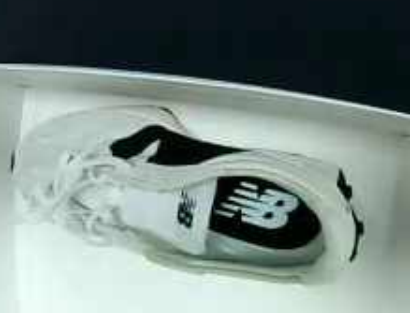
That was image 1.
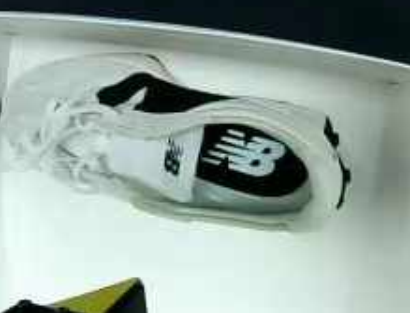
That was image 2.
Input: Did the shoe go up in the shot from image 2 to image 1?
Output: No.
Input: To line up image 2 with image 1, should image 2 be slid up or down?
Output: Down.
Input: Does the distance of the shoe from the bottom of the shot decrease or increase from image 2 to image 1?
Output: Decrease.
